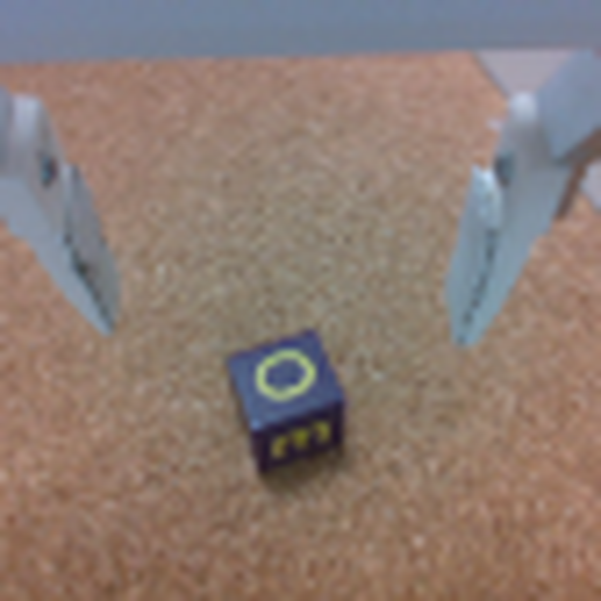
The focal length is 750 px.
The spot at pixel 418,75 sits 42.7 centimetres from the camera.
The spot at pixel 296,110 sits 41.1 centimetres from the camera.
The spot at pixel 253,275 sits 34.2 centimetres from the camera.
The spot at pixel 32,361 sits 31.7 centimetres from the camera.
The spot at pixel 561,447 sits 28.9 centimetres from the camera.
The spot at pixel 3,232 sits 36.1 centimetres from the camera.
